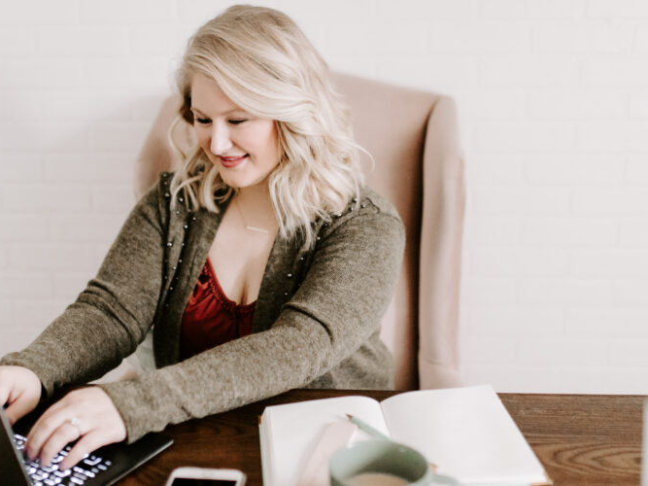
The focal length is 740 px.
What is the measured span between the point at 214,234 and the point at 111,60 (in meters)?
0.69

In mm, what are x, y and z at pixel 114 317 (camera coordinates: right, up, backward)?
(-353, -125, -1220)

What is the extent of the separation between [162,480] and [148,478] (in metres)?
0.02

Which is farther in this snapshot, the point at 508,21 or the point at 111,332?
the point at 508,21

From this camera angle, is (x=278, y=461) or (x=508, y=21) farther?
(x=508, y=21)

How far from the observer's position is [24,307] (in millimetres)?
1982

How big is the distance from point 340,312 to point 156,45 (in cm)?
96

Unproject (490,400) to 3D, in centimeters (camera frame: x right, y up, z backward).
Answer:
(21, -20, -94)

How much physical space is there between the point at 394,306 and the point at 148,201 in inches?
21.5

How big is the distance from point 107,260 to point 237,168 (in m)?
0.29

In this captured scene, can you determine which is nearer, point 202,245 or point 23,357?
point 23,357

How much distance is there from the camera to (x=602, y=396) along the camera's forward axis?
1038mm

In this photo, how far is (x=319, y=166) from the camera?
1276 millimetres

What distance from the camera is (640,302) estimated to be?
1.95 metres

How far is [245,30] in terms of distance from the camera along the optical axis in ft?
3.84

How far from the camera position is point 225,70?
1.15 metres

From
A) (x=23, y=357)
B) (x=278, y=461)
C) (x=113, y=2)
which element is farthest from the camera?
(x=113, y=2)

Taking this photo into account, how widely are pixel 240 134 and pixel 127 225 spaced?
0.29 metres

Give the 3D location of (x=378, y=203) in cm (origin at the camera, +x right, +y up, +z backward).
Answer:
(9, 7, -131)

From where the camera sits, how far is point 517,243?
1.89 m

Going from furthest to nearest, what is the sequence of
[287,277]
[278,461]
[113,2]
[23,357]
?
[113,2]
[287,277]
[23,357]
[278,461]

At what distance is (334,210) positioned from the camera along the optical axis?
128 centimetres

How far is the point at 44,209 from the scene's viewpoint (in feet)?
6.19
